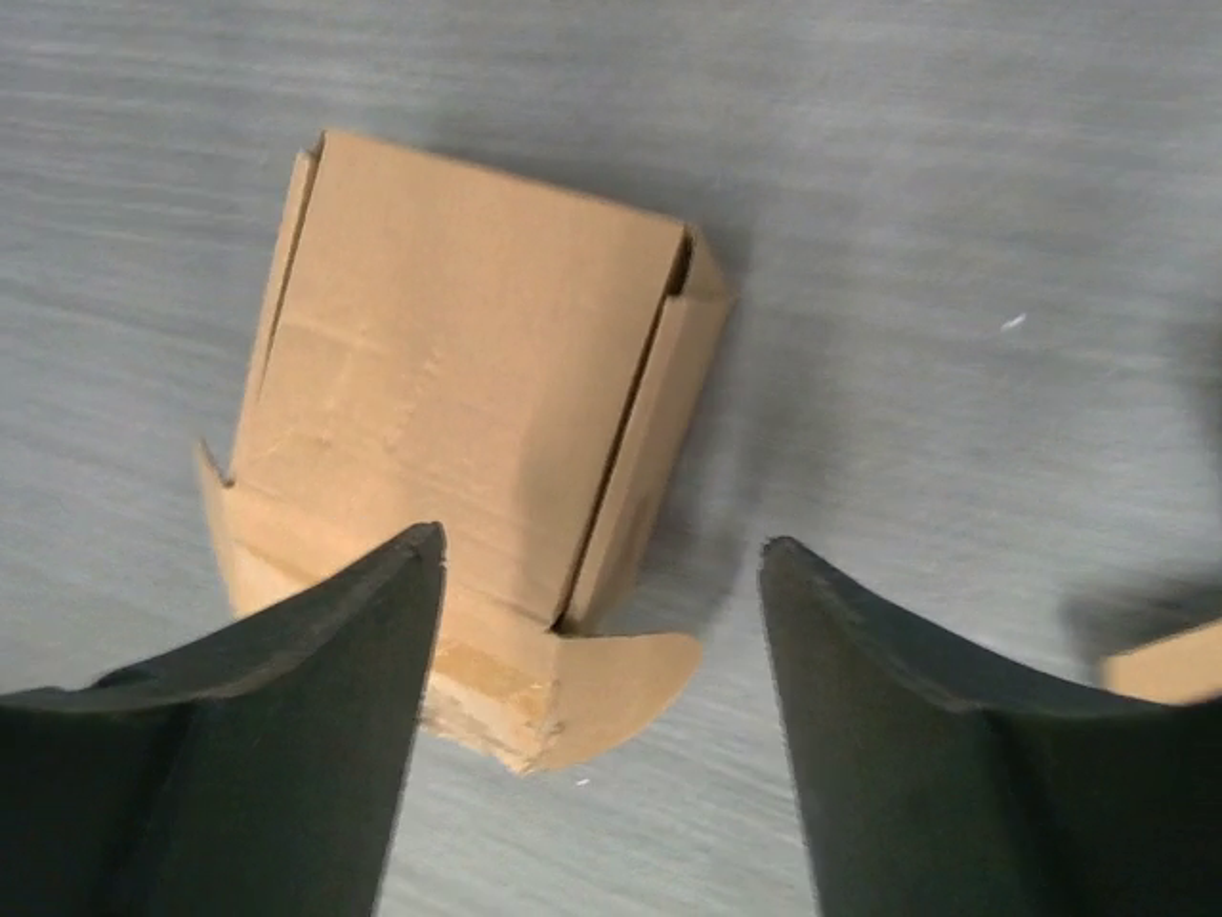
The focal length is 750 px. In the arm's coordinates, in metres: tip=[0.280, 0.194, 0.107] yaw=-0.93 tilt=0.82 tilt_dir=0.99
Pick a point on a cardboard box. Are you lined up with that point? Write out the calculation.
Cardboard box: at (485, 344)
Going straight down, the gripper lands at: (707, 484)
Gap right in the image ≈ -0.042 m
Gap up in the image ≈ 0.041 m
Image right, in the arm's axes = (cos(yaw), sin(yaw)) = (cos(-0.93), sin(-0.93)) = (0.598, -0.802)
Image up, in the arm's axes = (-sin(yaw), cos(yaw)) = (0.802, 0.598)
Move = gap right × image right + gap up × image up = -0.042 × (0.598, -0.802) + 0.041 × (0.802, 0.598) = (0.008, 0.058) m
Target = tip + move = (0.280, 0.194) + (0.008, 0.058) = (0.288, 0.252) m
Length of the move = √(0.008² + 0.058²) = 0.059 m
Lined up (within 0.02 m)? 0.059 ≥ 0.02, so no
